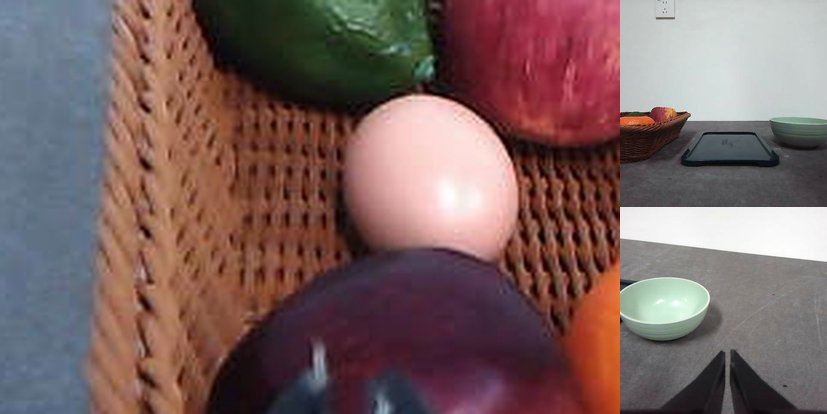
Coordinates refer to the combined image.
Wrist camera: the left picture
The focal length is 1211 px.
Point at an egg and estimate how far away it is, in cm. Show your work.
Pixel: (434, 180)
Edge pixels: (343, 166), (515, 185)
Apparent span = √((515 − 343)² + (185 − 166)²) = 173 px
Actual span ≈ 4.4 cm
Distance = focal length × actual span / apparent span = 1211 × 4.4 / 173 = 30.8 cm
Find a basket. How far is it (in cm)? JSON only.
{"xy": [172, 231], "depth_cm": 23.2}
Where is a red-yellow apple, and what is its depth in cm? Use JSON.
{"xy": [557, 27], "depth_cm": 34.3}
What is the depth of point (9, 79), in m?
0.377
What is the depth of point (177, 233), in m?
0.241
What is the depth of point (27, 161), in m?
0.344
